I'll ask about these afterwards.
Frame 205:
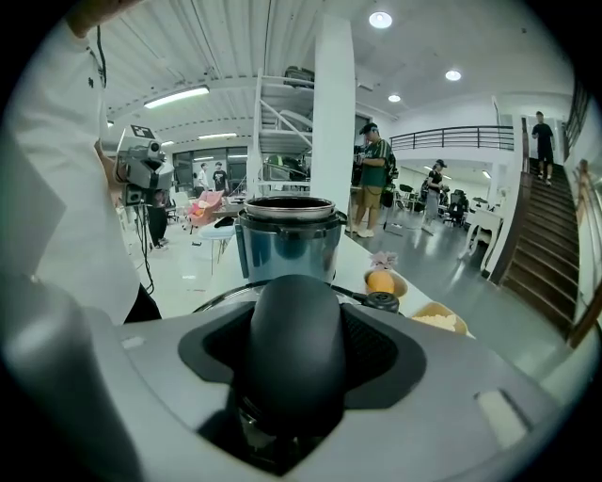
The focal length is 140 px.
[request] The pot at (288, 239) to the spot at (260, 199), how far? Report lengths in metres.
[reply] That's roughly 0.21 metres.
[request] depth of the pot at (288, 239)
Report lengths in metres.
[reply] 0.24 metres.
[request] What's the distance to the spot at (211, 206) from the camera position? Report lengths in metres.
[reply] It's about 2.64 metres away.
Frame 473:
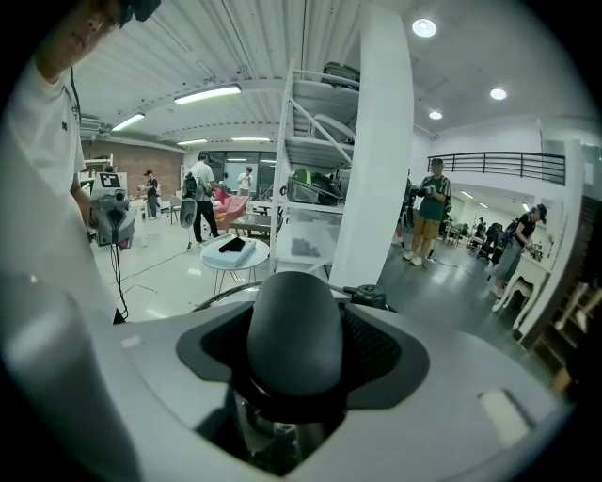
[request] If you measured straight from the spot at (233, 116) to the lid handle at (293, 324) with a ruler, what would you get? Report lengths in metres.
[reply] 4.64 metres
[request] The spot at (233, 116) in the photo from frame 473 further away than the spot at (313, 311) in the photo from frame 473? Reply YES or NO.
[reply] YES.
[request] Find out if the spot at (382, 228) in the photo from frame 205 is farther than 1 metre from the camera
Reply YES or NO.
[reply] YES.
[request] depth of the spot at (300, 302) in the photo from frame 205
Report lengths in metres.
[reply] Somewhere near 0.09 metres.
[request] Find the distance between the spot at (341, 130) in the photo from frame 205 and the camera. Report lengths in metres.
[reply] Approximately 0.85 metres.
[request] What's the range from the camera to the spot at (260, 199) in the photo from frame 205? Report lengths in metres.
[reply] Maybe 0.39 metres.
